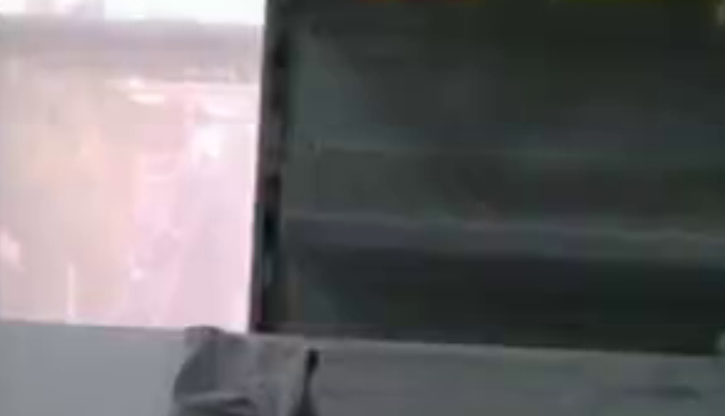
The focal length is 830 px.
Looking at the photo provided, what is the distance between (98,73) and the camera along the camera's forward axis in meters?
1.558

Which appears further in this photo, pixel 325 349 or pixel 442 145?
pixel 442 145

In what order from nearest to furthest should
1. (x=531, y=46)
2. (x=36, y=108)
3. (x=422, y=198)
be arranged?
(x=422, y=198), (x=531, y=46), (x=36, y=108)

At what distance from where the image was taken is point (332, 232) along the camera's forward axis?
104.1 centimetres

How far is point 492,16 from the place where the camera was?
54.86 inches

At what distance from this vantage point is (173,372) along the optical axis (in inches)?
17.14

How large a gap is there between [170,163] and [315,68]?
399mm

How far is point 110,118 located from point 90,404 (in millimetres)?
1272

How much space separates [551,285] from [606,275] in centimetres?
9.2

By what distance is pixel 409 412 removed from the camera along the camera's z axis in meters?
0.424

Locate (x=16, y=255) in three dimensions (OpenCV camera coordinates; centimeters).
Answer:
(-72.6, 9.8, 163.3)

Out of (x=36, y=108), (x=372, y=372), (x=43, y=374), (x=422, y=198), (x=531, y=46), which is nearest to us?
(x=43, y=374)

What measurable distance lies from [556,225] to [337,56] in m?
0.483

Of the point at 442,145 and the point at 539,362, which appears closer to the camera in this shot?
the point at 539,362

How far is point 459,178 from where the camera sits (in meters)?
1.308

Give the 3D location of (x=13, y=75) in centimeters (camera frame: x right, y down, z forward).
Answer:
(-69.2, -26.4, 155.3)

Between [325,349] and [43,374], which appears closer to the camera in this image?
[43,374]

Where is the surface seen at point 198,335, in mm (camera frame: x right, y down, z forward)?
(-98, 75, 475)

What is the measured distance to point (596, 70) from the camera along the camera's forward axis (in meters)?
1.434

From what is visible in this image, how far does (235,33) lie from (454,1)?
420 millimetres

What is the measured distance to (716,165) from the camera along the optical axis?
4.909 feet

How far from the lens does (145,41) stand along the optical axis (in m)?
1.549

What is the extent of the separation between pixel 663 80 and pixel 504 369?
3.563 ft
